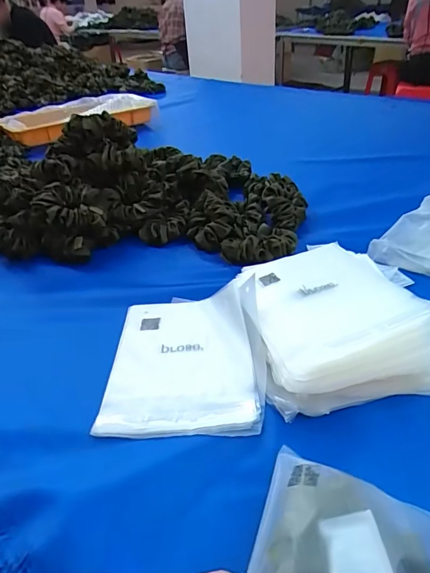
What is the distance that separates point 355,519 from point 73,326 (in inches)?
14.12

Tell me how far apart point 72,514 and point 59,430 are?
0.277 ft

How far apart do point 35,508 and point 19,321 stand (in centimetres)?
24.6

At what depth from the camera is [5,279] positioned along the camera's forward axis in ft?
1.902

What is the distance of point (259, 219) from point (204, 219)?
8.8 cm

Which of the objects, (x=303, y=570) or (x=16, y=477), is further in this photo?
(x=16, y=477)

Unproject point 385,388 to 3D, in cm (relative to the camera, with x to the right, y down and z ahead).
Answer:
(15.1, 9.0, 36.7)

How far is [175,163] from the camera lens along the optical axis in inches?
26.83

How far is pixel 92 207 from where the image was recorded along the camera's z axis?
0.611 m

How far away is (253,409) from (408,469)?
128mm

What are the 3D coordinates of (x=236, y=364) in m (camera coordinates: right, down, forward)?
(0.022, 0.076, 0.413)

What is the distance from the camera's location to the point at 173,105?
1.520 metres

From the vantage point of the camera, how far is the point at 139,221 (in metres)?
0.647

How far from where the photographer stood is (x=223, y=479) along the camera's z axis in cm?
32.4

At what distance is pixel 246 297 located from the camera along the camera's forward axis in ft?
1.490

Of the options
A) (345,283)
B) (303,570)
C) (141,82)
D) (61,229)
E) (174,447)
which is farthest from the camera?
(141,82)

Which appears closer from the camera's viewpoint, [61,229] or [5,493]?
[5,493]

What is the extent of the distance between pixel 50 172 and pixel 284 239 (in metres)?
0.361

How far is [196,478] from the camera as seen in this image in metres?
0.328

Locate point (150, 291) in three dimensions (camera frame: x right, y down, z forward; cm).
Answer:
(-8.2, 0.6, 53.5)

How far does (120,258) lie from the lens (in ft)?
2.026

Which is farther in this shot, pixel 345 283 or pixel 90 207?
pixel 90 207

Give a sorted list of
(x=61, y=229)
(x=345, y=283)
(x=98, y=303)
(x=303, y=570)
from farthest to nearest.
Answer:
1. (x=61, y=229)
2. (x=98, y=303)
3. (x=345, y=283)
4. (x=303, y=570)
